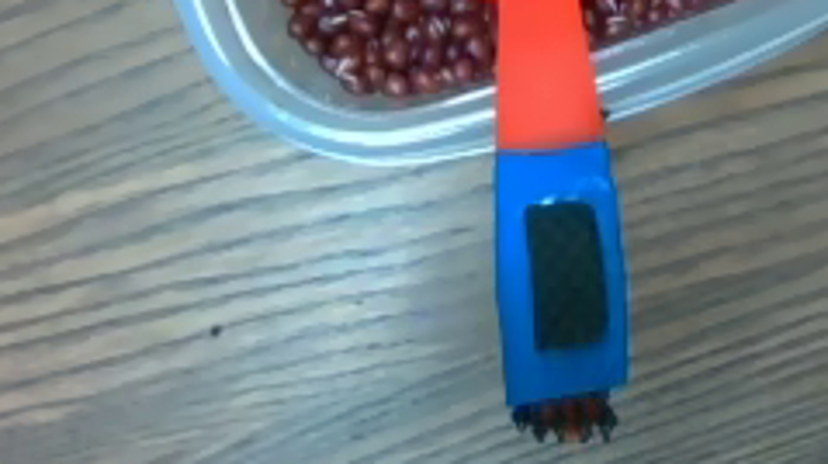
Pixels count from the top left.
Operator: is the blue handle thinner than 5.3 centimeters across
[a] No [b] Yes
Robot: b
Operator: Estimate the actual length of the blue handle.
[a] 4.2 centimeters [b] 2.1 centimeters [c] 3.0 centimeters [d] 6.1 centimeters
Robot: a
